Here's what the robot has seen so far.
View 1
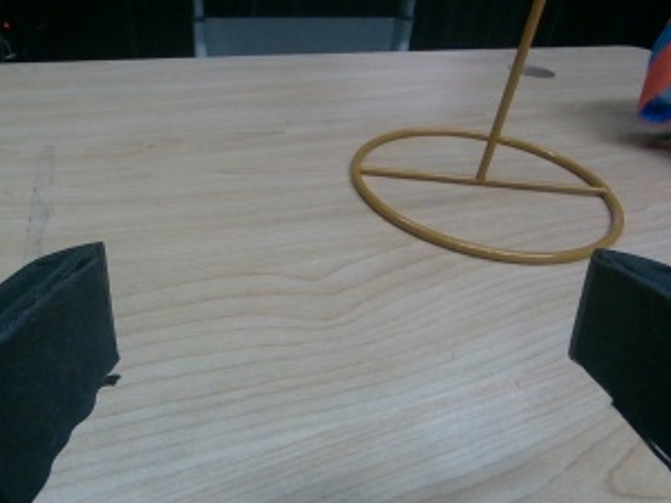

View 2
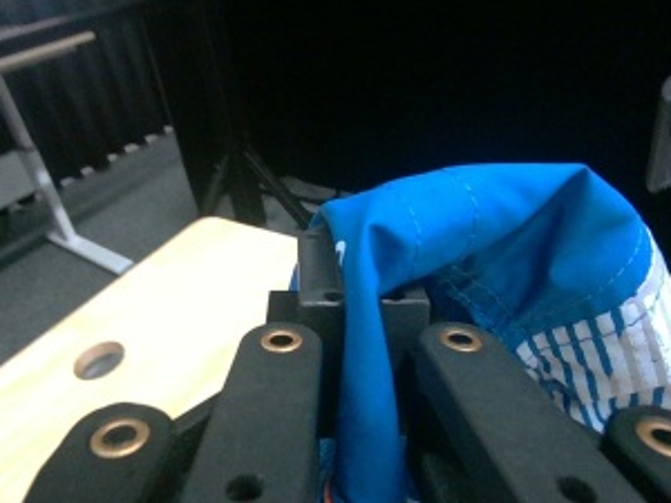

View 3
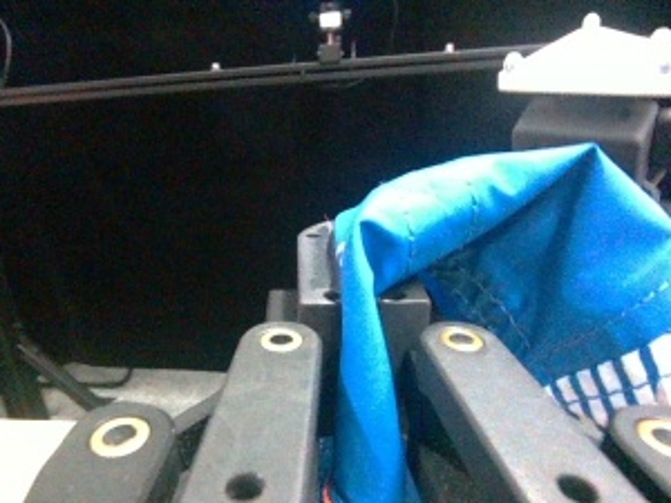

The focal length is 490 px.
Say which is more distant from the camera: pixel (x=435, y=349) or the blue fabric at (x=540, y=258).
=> blue fabric at (x=540, y=258)
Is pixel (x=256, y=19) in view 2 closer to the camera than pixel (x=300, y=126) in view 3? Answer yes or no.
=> no
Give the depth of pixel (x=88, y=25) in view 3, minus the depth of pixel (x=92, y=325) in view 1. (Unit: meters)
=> 1.12
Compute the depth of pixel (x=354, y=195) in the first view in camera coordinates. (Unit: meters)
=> 0.29
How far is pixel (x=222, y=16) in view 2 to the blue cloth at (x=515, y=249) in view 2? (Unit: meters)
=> 1.55
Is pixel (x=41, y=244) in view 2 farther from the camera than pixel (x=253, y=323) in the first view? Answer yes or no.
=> yes
